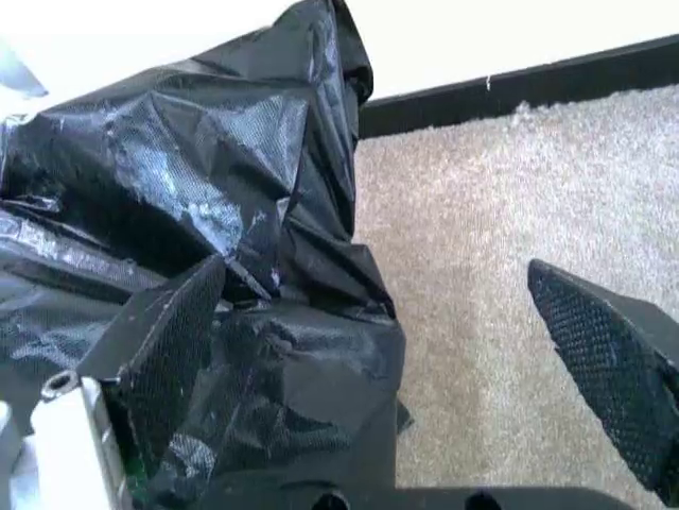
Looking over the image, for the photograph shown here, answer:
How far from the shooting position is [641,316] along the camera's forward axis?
79 mm

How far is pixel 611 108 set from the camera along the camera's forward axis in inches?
17.34

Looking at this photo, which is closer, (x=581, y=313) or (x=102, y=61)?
(x=581, y=313)

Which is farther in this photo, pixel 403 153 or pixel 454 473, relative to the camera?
pixel 403 153

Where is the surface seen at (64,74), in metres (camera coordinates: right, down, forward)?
(-0.508, -0.253, 0.634)

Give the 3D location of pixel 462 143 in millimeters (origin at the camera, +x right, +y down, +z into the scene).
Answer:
(185, -123, 503)

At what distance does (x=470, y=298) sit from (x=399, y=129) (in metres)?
0.247

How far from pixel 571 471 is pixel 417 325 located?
17.6cm

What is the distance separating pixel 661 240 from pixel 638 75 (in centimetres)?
17.6

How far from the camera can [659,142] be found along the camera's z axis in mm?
403

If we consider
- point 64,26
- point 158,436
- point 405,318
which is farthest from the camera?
point 64,26

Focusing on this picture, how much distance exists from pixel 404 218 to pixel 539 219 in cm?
16.7

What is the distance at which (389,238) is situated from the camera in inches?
18.95

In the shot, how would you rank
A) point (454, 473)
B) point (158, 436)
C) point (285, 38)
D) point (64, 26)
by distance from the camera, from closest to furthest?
1. point (158, 436)
2. point (285, 38)
3. point (454, 473)
4. point (64, 26)

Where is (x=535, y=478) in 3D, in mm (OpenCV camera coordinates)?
(178, 149, 303)

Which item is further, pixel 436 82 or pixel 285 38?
pixel 436 82

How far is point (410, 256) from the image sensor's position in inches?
18.00

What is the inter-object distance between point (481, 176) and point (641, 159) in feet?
0.580

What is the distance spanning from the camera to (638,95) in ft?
1.425

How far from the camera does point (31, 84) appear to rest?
628 mm

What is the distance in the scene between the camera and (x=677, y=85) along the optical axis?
422 millimetres

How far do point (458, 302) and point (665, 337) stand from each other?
340mm

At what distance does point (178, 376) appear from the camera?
8.7 cm
